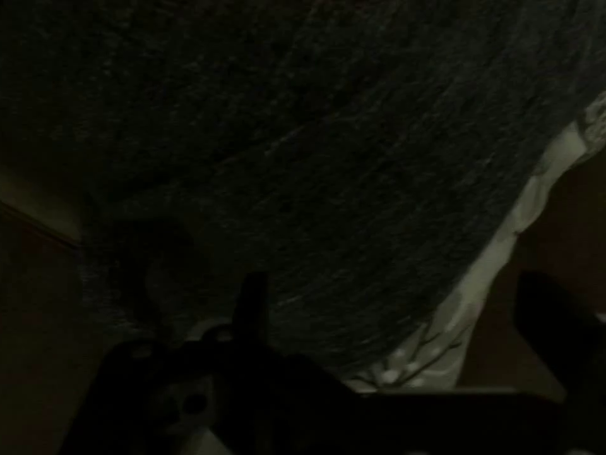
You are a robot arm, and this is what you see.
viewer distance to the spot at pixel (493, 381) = 33.1 centimeters
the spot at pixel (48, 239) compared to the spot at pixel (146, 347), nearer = the spot at pixel (146, 347)
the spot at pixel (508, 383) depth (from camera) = 32.4 centimeters
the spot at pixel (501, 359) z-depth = 33.5 centimeters
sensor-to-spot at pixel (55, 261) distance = 39.0 centimeters
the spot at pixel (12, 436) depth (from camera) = 36.3 centimeters
